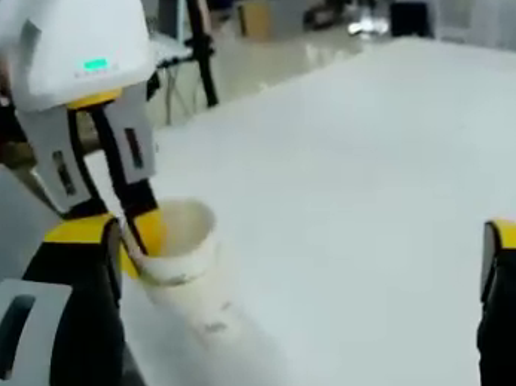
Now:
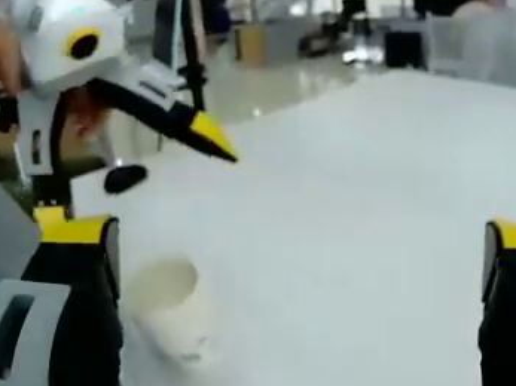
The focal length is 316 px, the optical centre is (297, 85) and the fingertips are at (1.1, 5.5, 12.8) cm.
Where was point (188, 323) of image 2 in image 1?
[210, 291]
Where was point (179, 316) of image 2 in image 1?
[199, 285]
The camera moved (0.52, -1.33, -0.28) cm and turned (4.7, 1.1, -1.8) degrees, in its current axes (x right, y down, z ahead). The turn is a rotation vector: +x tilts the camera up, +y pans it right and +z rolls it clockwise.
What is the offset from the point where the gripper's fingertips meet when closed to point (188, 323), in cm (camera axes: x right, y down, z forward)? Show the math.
In image 1: (210, 291)
Lens distortion: too large to triangulate
Estimated depth ≈ 16.0 cm
Right of the camera ≈ -7.4 cm
Down from the camera ≈ 16.2 cm
Offset = (right, down, depth) − fingertips = (-7.4, 16.2, 16.0) − (1.1, 5.5, 12.8) = (-8.5, 10.7, 3.2) cm
Is that point where the fingertips would close? no
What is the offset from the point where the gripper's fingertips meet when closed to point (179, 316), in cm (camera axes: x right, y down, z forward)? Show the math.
In image 1: (199, 285)
Lens distortion: too large to triangulate
Estimated depth ≈ 15.8 cm
Right of the camera ≈ -7.9 cm
Down from the camera ≈ 15.5 cm
Offset = (right, down, depth) − fingertips = (-7.9, 15.5, 15.8) − (1.1, 5.5, 12.8) = (-9.0, 10.0, 3.0) cm
Is that point where the fingertips would close? no
